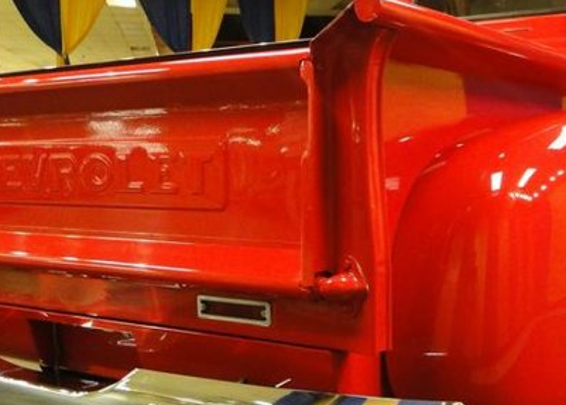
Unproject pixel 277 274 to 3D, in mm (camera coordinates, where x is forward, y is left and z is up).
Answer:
(1441, 10, -140)

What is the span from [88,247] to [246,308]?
484 mm

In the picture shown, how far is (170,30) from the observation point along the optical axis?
13406 mm

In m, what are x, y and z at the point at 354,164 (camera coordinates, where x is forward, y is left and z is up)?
(1.34, -0.13, 0.07)

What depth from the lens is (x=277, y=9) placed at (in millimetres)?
13700

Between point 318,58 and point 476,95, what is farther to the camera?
point 476,95

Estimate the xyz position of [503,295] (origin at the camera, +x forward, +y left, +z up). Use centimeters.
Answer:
(139, -42, -18)

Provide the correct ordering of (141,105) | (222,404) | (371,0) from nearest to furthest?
(371,0)
(222,404)
(141,105)

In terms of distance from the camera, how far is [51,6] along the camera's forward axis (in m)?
13.0

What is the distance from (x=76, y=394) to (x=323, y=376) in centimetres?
55

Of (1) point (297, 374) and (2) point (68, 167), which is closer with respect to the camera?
(1) point (297, 374)

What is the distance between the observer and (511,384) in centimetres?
142

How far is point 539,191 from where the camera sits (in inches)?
56.7

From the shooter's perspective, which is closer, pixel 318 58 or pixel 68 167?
pixel 318 58

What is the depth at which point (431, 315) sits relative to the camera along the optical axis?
1.42 metres

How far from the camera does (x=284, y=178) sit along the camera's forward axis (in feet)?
4.86

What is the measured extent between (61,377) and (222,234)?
718 millimetres

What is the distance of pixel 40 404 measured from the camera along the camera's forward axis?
1675mm

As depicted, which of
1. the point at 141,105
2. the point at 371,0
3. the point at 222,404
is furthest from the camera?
the point at 141,105

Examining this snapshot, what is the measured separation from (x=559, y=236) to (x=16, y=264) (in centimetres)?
128

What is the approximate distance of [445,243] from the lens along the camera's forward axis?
1.42m

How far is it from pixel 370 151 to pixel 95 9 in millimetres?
12459

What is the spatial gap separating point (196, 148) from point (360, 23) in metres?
0.51
